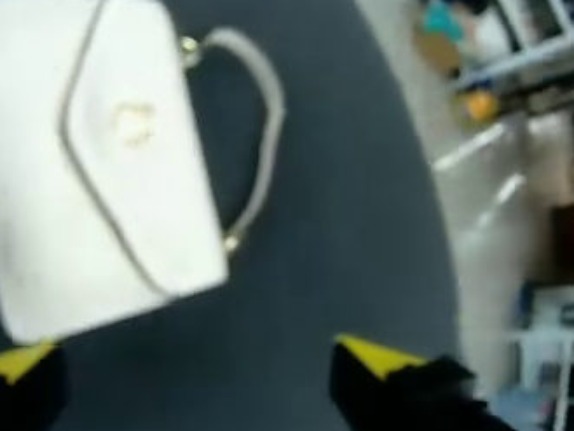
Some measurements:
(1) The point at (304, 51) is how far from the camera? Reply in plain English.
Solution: From the lens, the point at (304, 51) is about 367 millimeters away.
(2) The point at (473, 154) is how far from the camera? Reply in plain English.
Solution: From the lens, the point at (473, 154) is about 2654 millimeters away.
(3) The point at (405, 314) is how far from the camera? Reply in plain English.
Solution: From the lens, the point at (405, 314) is about 411 millimeters away.
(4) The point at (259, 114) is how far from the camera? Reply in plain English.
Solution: From the lens, the point at (259, 114) is about 314 millimeters away.
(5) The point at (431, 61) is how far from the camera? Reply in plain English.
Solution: From the lens, the point at (431, 61) is about 2174 millimeters away.
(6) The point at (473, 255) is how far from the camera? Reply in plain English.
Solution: From the lens, the point at (473, 255) is about 2436 millimeters away.
